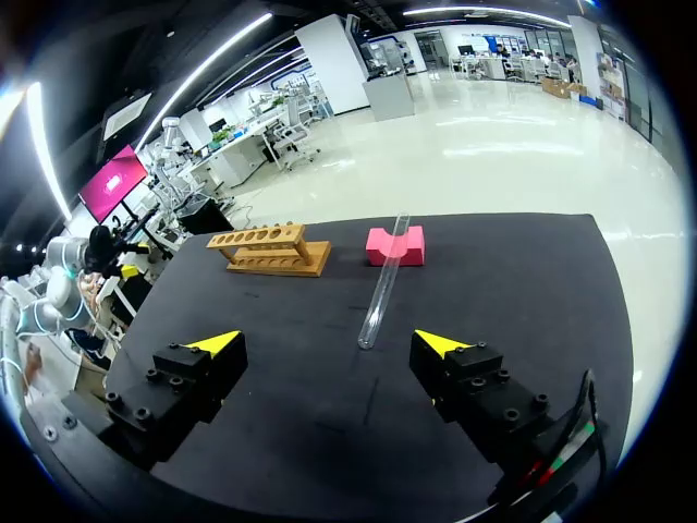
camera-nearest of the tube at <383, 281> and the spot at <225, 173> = The tube at <383, 281>
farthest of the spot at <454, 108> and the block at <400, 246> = The spot at <454, 108>
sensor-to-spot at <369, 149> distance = 2.62 m
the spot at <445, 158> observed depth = 1.93 m
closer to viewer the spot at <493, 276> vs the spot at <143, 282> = The spot at <493, 276>
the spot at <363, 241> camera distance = 0.39 m
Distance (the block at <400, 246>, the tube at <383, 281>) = 0.06 m
